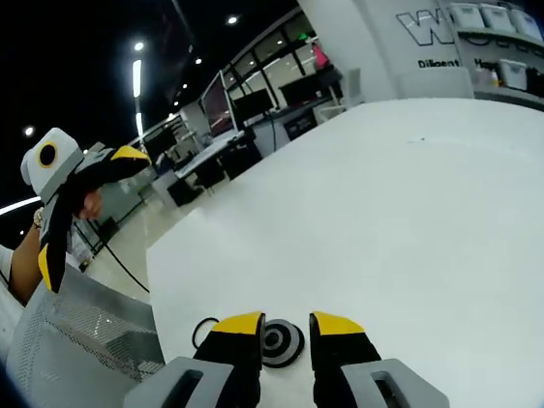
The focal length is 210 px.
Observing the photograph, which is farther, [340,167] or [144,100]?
[144,100]

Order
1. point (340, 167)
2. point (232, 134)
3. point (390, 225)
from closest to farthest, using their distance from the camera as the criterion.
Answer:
1. point (390, 225)
2. point (340, 167)
3. point (232, 134)

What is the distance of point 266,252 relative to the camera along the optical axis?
0.268 meters

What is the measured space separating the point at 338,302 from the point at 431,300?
0.277 feet

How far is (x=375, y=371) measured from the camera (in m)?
0.042

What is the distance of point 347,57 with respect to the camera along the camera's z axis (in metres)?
1.597

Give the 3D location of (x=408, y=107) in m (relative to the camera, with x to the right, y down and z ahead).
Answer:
(0.500, -0.369, 0.577)

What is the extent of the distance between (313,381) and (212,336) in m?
0.100

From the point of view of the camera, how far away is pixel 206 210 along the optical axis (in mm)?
517

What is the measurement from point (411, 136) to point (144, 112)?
4898 millimetres

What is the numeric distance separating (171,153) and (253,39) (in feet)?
8.653

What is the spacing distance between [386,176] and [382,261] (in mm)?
171

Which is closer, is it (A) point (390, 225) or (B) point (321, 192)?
(A) point (390, 225)

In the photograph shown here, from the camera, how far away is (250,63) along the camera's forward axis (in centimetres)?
339.2

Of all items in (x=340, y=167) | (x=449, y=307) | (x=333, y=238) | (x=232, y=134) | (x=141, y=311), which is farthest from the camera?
(x=232, y=134)

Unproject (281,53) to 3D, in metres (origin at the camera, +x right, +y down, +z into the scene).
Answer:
(0.105, -2.646, 2.891)

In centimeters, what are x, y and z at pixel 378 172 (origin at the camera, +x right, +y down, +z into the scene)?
(17.9, -5.5, 31.0)

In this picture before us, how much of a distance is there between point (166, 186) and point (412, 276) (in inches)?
137.85

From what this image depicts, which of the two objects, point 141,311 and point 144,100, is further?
point 144,100

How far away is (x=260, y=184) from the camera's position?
0.496 metres

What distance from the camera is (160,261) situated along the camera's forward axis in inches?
15.42

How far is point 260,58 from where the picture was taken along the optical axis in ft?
10.503

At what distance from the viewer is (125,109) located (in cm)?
296.7
